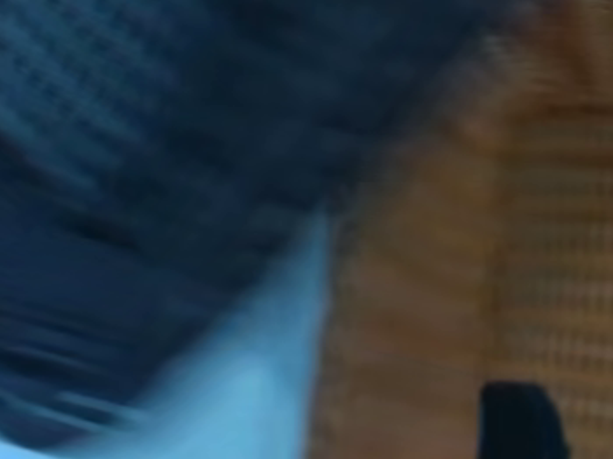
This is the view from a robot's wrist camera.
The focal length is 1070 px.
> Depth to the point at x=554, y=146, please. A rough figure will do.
~44 centimeters
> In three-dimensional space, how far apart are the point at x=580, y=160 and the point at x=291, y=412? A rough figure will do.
~17 centimeters
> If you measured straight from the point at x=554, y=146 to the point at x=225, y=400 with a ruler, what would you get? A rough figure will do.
~19 centimeters
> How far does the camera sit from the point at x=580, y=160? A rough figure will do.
~43 centimeters
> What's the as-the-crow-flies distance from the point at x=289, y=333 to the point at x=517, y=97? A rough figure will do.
~14 centimeters
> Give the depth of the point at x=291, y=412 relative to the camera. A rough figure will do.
~47 centimeters
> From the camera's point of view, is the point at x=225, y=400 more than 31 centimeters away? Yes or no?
yes
